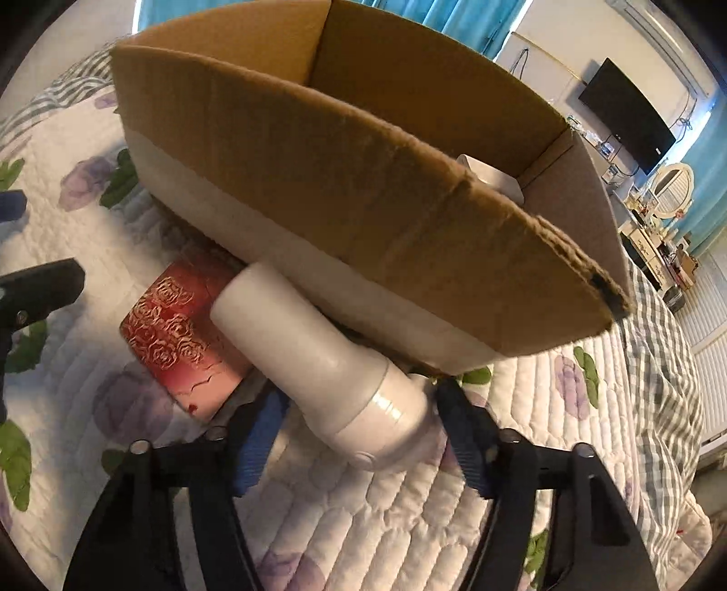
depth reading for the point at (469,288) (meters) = 0.071
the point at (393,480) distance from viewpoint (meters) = 0.114
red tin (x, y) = (182,337)
